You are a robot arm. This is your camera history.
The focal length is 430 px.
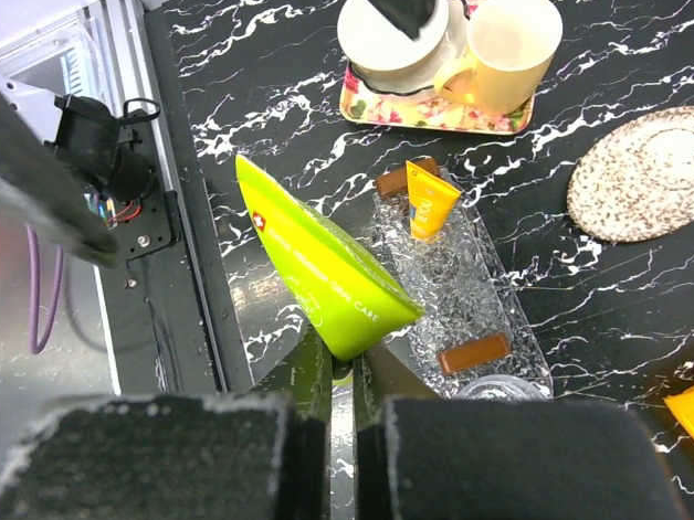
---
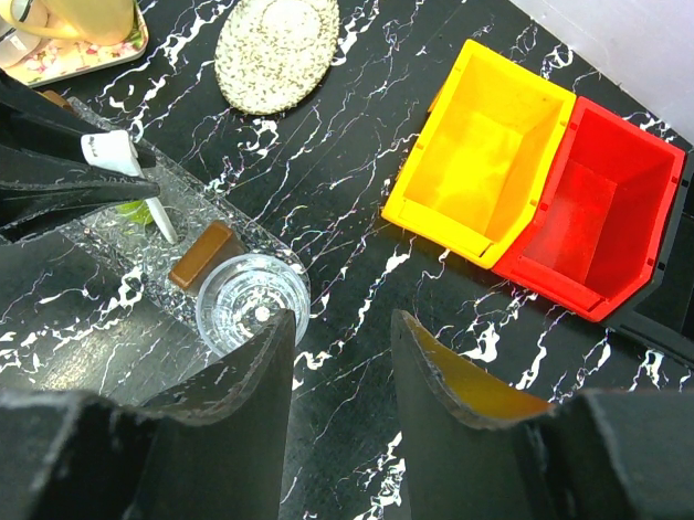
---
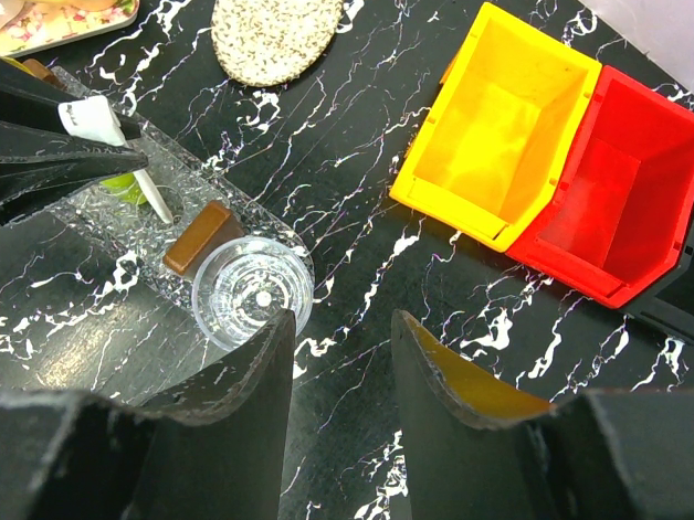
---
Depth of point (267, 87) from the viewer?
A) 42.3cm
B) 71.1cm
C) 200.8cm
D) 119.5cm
A
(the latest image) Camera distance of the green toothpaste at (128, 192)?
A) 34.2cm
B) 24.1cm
A
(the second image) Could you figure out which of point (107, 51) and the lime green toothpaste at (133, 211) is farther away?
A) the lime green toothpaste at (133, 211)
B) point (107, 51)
B
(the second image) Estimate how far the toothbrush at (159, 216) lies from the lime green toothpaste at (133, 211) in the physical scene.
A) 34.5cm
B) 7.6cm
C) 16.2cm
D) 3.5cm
B
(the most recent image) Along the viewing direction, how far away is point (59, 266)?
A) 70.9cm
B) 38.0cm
B
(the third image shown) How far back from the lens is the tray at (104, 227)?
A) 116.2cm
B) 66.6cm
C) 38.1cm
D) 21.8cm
C
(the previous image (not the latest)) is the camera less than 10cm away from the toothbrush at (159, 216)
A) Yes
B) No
B
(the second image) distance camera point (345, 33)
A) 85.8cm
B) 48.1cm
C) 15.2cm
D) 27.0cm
B
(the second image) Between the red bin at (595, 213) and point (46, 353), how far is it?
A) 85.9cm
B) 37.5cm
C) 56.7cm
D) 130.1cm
C
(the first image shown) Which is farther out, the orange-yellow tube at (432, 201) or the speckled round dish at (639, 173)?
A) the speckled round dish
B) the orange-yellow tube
A
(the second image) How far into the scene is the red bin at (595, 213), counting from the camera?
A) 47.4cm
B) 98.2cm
A
